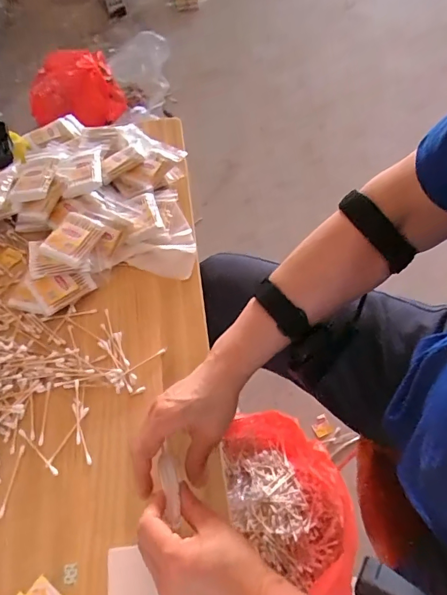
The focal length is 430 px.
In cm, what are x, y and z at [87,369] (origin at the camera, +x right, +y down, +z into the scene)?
(-17.1, 9.1, 53.5)

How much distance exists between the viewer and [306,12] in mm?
1816

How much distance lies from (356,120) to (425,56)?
0.45 m

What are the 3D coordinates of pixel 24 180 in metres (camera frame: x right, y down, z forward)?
(-0.289, -0.170, 0.619)

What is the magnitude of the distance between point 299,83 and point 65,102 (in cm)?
88.6

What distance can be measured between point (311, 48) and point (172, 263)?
60.85 inches

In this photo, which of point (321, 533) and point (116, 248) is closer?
point (116, 248)

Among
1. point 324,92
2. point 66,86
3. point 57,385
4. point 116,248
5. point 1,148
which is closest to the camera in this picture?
point 57,385

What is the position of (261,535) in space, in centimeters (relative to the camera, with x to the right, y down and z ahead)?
(6.7, 41.6, 74.4)

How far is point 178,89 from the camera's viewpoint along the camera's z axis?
1648 mm

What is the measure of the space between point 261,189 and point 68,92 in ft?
2.28

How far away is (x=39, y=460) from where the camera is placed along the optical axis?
48.8 cm

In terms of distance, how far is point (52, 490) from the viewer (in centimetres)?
47.7

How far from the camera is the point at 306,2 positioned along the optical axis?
6.018 feet

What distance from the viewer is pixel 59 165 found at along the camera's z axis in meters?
0.63

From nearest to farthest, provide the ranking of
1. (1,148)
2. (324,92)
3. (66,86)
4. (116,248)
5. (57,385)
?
1. (57,385)
2. (116,248)
3. (1,148)
4. (66,86)
5. (324,92)

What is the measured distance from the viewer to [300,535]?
29.55 inches

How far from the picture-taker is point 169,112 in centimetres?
158.1

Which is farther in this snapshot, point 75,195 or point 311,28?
point 311,28

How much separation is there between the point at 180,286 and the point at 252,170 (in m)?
0.97

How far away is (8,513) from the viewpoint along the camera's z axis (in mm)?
461

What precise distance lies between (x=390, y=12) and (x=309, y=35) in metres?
0.37
